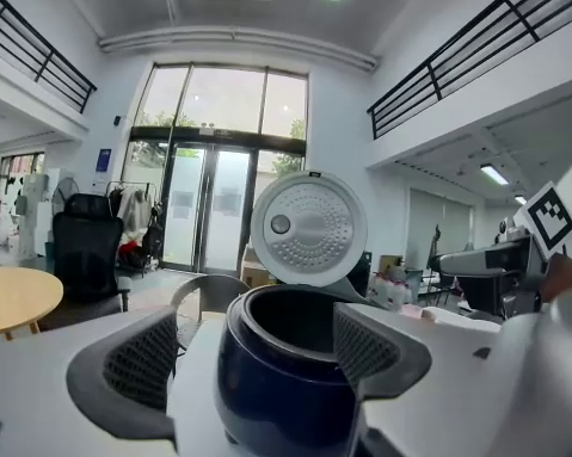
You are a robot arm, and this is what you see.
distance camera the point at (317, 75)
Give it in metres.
3.66 meters
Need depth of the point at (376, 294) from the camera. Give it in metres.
3.32 meters
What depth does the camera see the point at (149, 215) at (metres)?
2.97 meters
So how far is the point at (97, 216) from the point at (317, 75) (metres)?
5.10 meters
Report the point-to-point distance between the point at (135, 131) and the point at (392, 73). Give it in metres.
6.00 meters
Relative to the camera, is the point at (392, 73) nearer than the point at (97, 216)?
No
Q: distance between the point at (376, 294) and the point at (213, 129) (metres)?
4.75 meters
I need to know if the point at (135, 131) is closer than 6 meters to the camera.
Yes
